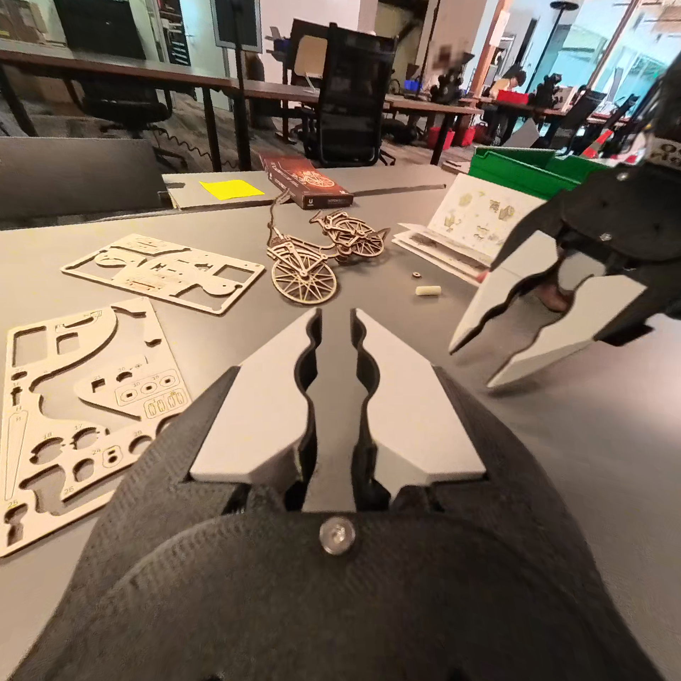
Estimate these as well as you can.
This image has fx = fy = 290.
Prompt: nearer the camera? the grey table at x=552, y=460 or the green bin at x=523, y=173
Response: The grey table, I think.

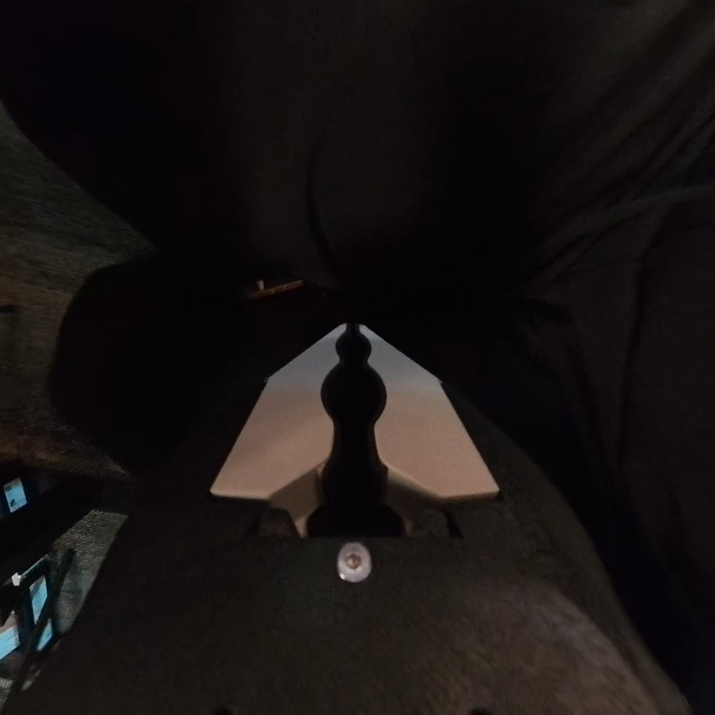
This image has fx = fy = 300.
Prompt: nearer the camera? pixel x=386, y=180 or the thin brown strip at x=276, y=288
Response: Pixel x=386, y=180, I think.

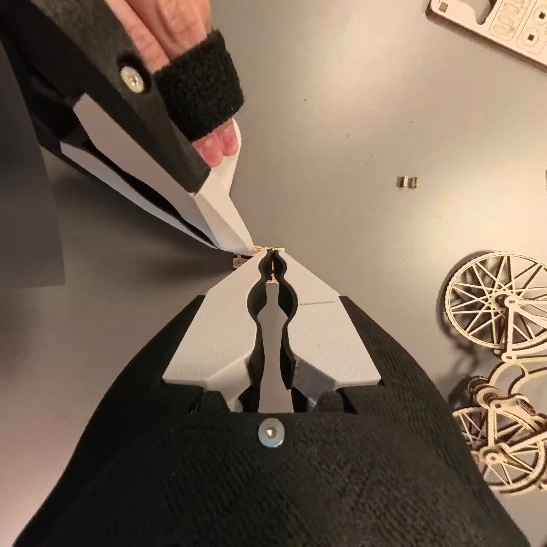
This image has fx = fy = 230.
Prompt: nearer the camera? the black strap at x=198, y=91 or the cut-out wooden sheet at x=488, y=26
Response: The black strap, I think.

